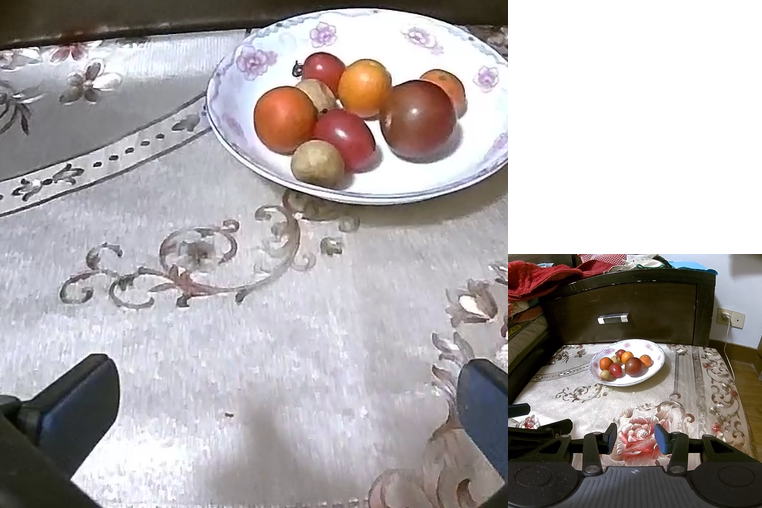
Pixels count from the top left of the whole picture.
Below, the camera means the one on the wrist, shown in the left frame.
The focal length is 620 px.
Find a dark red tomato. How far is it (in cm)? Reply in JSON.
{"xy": [419, 119], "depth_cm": 30.8}
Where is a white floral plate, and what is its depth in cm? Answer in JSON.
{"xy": [497, 79], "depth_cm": 34.4}
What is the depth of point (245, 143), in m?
0.325
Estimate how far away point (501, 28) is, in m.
0.420
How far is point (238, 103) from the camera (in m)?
0.350
